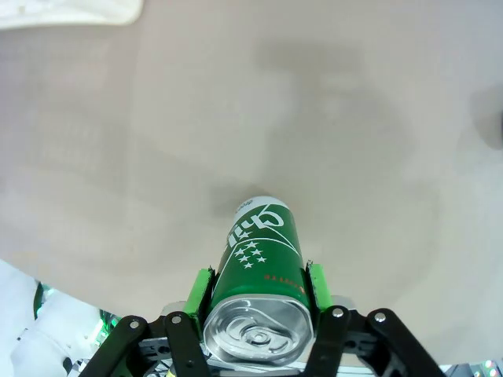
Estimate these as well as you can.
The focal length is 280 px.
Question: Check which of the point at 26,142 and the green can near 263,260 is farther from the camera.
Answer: point at 26,142

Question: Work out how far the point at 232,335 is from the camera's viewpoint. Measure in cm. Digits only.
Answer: 10.1

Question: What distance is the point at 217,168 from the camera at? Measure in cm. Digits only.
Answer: 23.7

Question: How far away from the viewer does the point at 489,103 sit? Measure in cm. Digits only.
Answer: 18.6

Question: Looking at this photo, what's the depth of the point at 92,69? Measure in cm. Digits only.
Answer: 21.0

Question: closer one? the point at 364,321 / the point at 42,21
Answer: point at 364,321

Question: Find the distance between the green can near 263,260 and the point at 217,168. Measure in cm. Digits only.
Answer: 12.9

